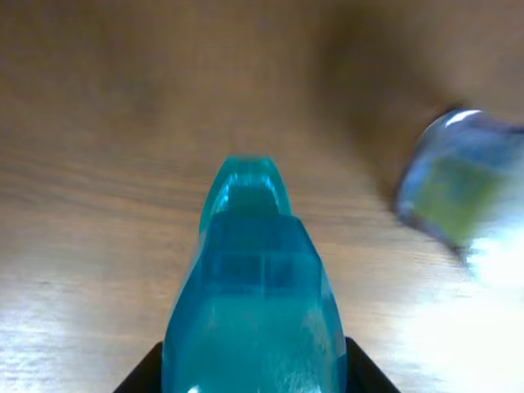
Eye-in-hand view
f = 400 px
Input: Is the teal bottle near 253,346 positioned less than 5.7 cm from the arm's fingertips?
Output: Yes.
